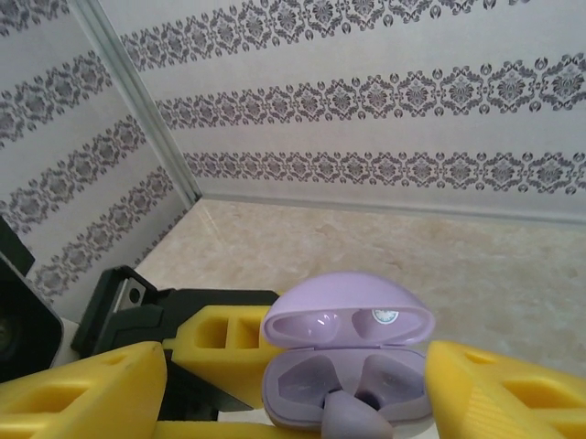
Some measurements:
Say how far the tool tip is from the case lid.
1.8cm.

